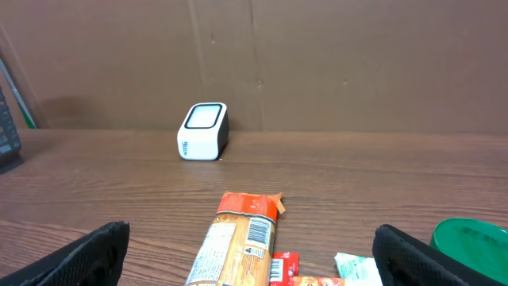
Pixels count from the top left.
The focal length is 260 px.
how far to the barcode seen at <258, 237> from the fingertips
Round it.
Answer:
22 cm
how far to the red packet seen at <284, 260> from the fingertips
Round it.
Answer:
22 cm
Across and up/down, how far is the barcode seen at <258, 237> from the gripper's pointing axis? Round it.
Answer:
right by 1 cm, then down by 15 cm
